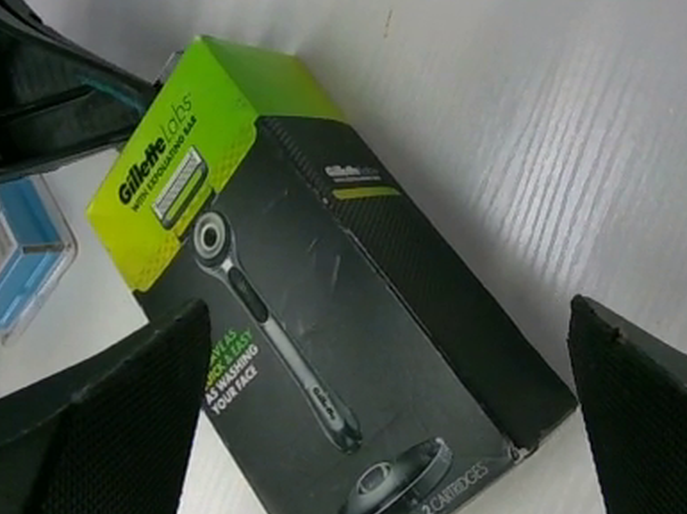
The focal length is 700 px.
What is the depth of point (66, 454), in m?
0.09
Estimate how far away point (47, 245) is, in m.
0.38
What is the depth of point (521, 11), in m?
0.24
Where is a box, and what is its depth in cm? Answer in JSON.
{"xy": [375, 393], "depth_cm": 21.7}
